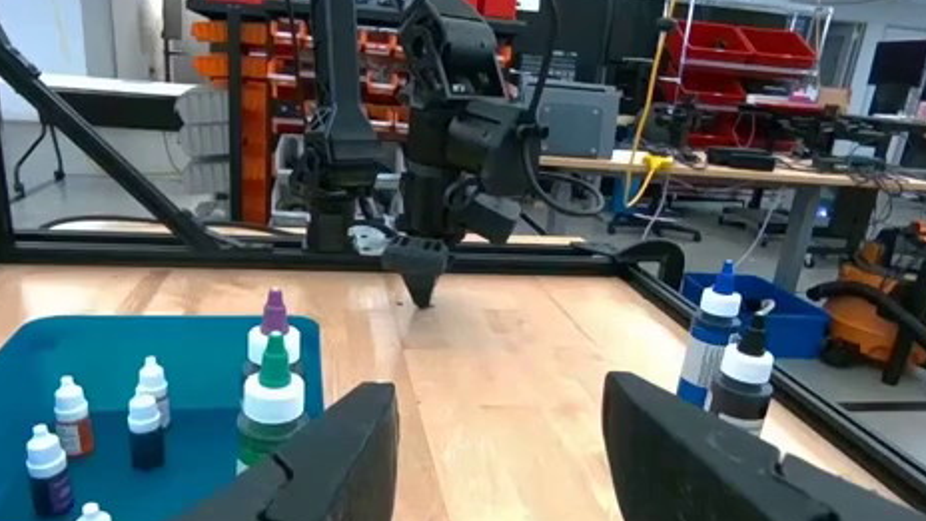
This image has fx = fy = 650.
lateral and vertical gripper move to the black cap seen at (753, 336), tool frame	right: 18 centimeters, down: 11 centimeters
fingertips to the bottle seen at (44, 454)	31 centimeters
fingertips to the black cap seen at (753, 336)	33 centimeters
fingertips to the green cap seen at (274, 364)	21 centimeters
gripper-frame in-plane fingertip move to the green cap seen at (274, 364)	left: 9 centimeters, down: 8 centimeters
